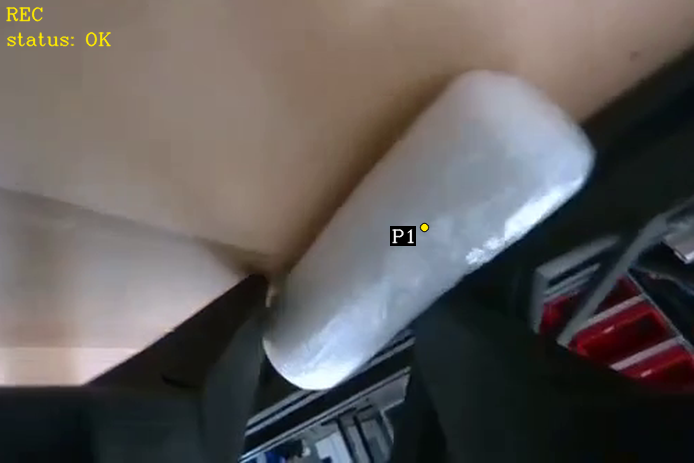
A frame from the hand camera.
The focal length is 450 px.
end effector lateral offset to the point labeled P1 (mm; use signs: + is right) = +9
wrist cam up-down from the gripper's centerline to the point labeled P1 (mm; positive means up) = +29
